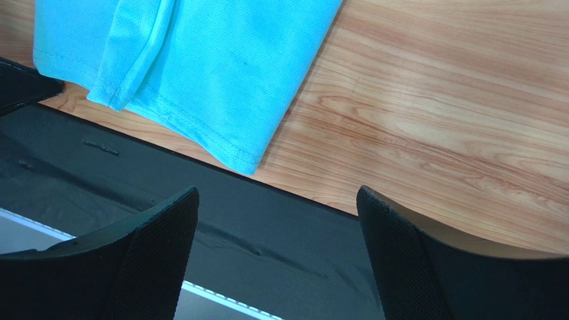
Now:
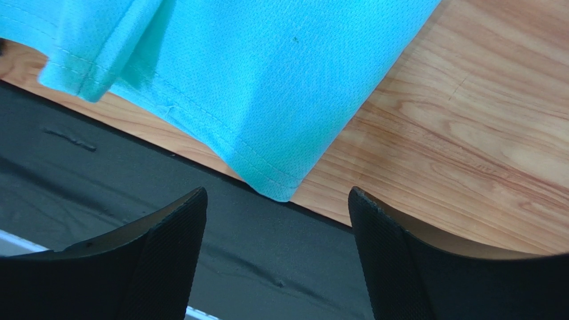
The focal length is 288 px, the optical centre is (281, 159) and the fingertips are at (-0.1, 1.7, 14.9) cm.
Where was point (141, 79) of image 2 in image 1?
[149, 99]
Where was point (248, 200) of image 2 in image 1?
[227, 182]
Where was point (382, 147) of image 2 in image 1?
[314, 131]
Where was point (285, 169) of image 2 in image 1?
[247, 150]
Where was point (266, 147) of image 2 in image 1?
[233, 136]
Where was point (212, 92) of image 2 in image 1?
[195, 103]
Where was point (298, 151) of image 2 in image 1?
[254, 137]
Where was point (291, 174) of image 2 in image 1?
[251, 154]
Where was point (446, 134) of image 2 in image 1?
[356, 117]
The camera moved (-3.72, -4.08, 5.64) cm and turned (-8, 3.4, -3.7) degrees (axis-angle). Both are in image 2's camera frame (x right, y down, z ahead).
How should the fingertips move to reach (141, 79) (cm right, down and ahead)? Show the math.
Match in image 1: (149, 99)
Lens distortion: small
With the camera's turn undone = (149, 99) rotated by (8, -3.4, 3.7) degrees = (127, 43)
Disparity in y = 43 - 79 = -36 px
Pixels from centre = 43 - 159 = -116 px
Depth = (focal length × move down - pixels from centre × move ahead) / disparity = (288 × (-4.08) - (-116) × 5.64) / (-36) = (-1175.04 - (-654.24)) / (-36) = -520.8 / (-36) = 14.5 cm
Right of the camera = (x - centre x) × depth / focal length = (141 - 281) × 14.5 / 288 = -7.0 cm
Down from the camera = (y - centre y) × depth / focal length = (79 - 159) × 14.5 / 288 = -4.0 cm
Offset = (right, down, depth) - fingertips = (-7.0, -4.0, 14.5) - (-0.1, 1.7, 14.9) = (-6.9, -5.7, -0.4) cm
Between the fingers? no
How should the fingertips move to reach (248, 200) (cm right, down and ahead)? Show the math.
Match in image 1: (227, 182)
Lens distortion: small
With the camera's turn undone = (227, 182) rotated by (8, -3.4, 3.7) degrees = (209, 138)
Disparity in y = 138 - 200 = -62 px
Pixels from centre = 138 - 159 = -21 px
Depth = (focal length × move down - pixels from centre × move ahead) / disparity = (288 × (-4.08) - (-21) × 5.64) / (-62) = (-1175.04 - (-118.44)) / (-62) = -1056.6 / (-62) = 17.0 cm
Right of the camera = (x - centre x) × depth / focal length = (248 - 281) × 17.0 / 288 = -1.9 cm
Down from the camera = (y - centre y) × depth / focal length = (200 - 159) × 17.0 / 288 = 2.4 cm
Offset = (right, down, depth) - fingertips = (-1.9, 2.4, 17.0) - (-0.1, 1.7, 14.9) = (-1.8, 0.7, 2.1) cm
Between the fingers? no
